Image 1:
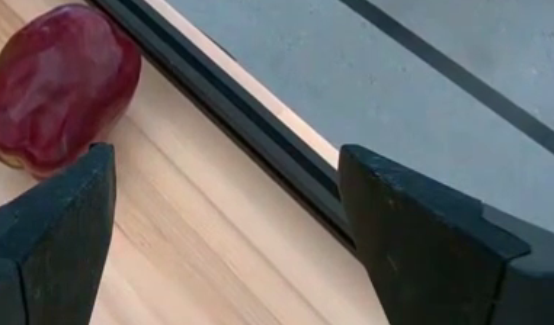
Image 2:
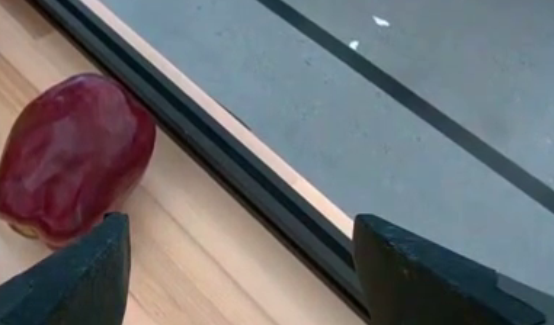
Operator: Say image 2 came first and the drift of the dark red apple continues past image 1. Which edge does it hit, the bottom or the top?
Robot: The top
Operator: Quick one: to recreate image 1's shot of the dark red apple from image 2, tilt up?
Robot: No
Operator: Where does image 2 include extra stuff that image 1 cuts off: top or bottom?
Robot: Top
